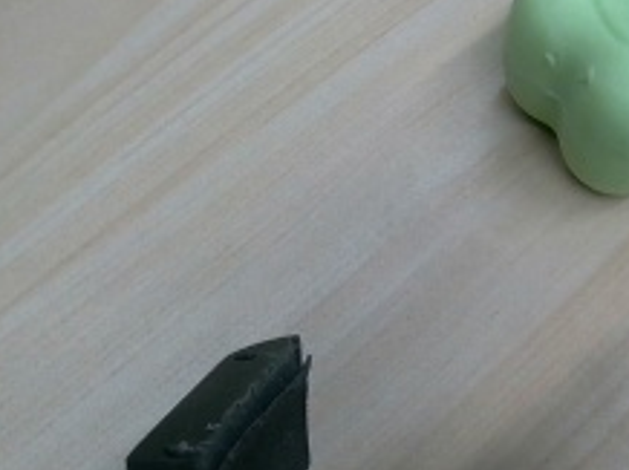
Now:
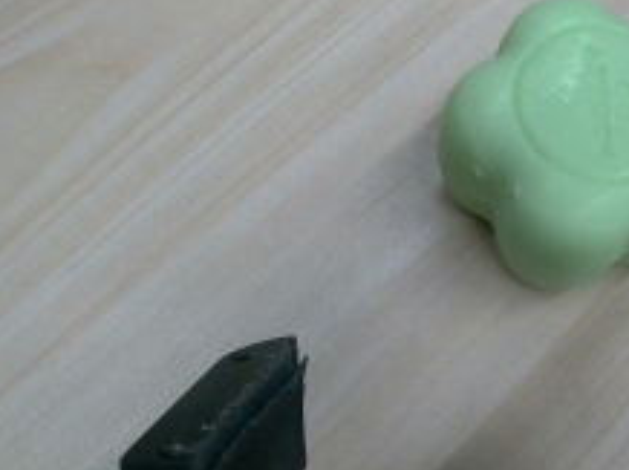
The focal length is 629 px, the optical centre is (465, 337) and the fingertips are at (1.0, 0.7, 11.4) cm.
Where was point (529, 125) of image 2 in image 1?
[605, 7]
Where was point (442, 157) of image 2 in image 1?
[507, 56]
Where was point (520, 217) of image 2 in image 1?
[594, 103]
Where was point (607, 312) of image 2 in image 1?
out of view
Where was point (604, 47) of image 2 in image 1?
out of view
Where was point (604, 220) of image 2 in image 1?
out of view
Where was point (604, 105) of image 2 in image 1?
out of view
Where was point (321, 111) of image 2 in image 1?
[380, 17]
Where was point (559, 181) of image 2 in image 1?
out of view
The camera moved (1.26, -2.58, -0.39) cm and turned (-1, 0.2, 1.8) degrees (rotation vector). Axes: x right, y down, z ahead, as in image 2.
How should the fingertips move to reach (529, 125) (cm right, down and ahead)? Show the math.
Match in image 1: (605, 7)
Lens distortion: small
With the camera's turn undone = (605, 7) rotated by (1, -0.2, -1.8) degrees = (593, -11)
Disparity in y = -11 − 125 = -136 px
Pixels from centre = -11 − 337 = -348 px
Depth = (focal length × move down − pixels from centre × move ahead) ÷ disparity = (629 × (-2.58) − (-348) × (-0.39)) ÷ (-136) = (-1622.82 − 135.72) ÷ (-136) = -1758.54 ÷ (-136) = 12.9 cm
Right of the camera = (x − centre x) × depth ÷ focal length = (529 − 465) × 12.9 ÷ 629 = 1.3 cm
Down from the camera = (y − centre y) × depth ÷ focal length = (125 − 337) × 12.9 ÷ 629 = -4.3 cm
Offset = (right, down, depth) − fingertips = (1.3, -4.3, 12.9) − (1.0, 0.7, 11.4) = (0.3, -5.0, 1.5) cm
If I closed now, would that point be between the fingertips? no
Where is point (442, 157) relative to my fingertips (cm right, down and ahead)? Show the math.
Match in image 1: (507, 56)
Lens distortion: small
With the camera's turn undone = (507, 56) rotated by (1, -0.2, -1.8) degrees = (496, 42)
Disparity in y = 42 − 157 = -115 px
Pixels from centre = 42 − 337 = -295 px
Depth = (focal length × move down − pixels from centre × move ahead) ÷ disparity = (629 × (-2.58) − (-295) × (-0.39)) ÷ (-115) = (-1622.82 − 115.05) ÷ (-115) = -1737.87 ÷ (-115) = 15.1 cm
Right of the camera = (x − centre x) × depth ÷ focal length = (442 − 465) × 15.1 ÷ 629 = -0.6 cm
Down from the camera = (y − centre y) × depth ÷ focal length = (157 − 337) × 15.1 ÷ 629 = -4.3 cm
Offset = (right, down, depth) − fingertips = (-0.6, -4.3, 15.1) − (1.0, 0.7, 11.4) = (-1.6, -5.0, 3.7) cm
If I closed now, would that point be between the fingertips? no
